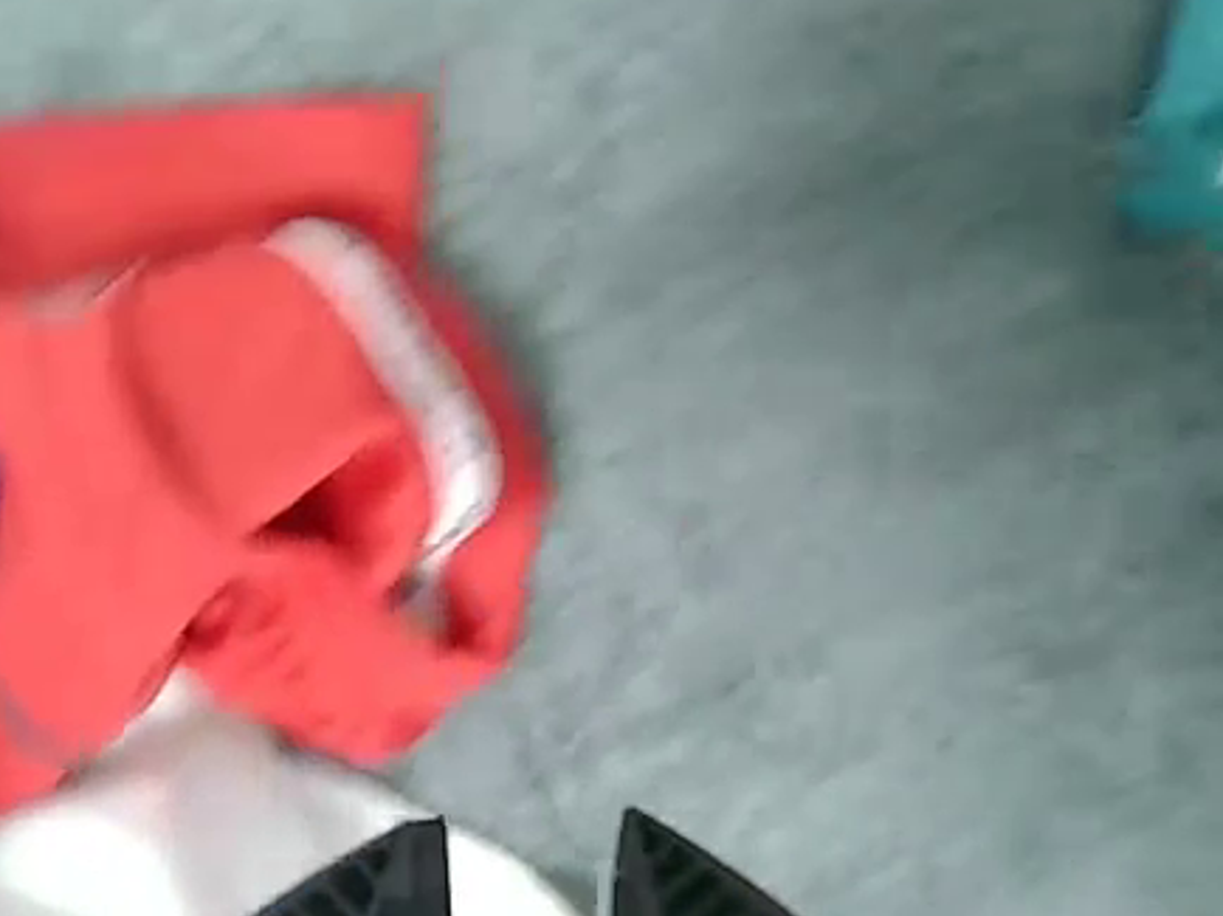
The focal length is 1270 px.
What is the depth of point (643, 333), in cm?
25.1
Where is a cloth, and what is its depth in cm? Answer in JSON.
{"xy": [252, 429], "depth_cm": 21.7}
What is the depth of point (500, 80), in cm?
25.2
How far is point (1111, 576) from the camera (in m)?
0.24
